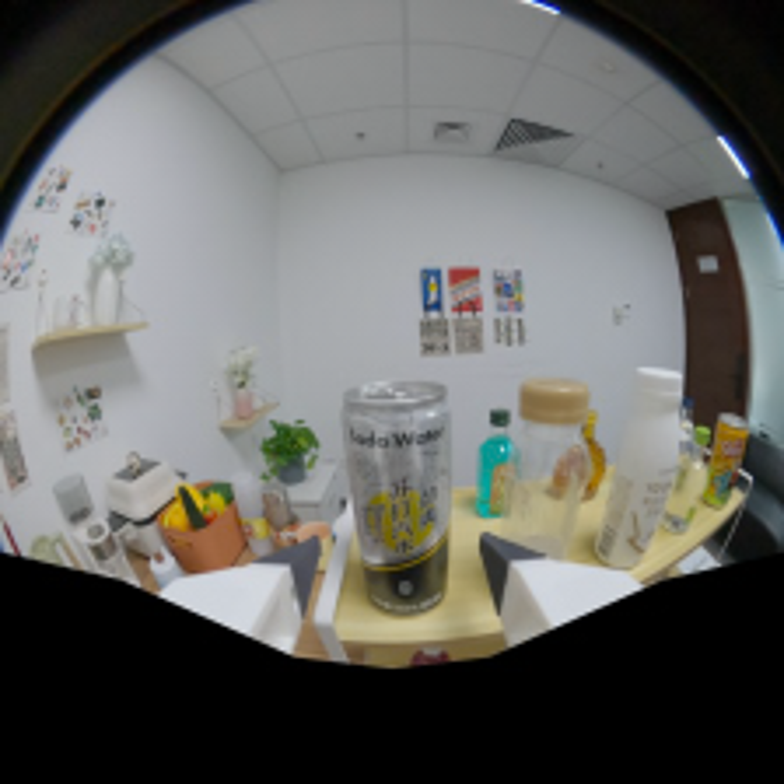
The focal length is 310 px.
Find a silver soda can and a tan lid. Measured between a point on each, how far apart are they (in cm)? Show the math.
Silver soda can: at (397, 435), depth ≈ 12.9 cm
Tan lid: at (547, 400), depth ≈ 13.2 cm
Offset in the image plane ≈ 7.3 cm
Depth offset = 13.2 − 12.9 = 0.3 cm
Total distance = √(offset in the image plane² + depth offset²) = √(7.3² + 0.3²) = 7.3 cm
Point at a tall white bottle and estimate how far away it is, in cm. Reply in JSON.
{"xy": [645, 467], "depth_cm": 13.8}
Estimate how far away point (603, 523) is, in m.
0.175
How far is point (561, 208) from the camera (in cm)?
167.8
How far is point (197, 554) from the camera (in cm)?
49.0
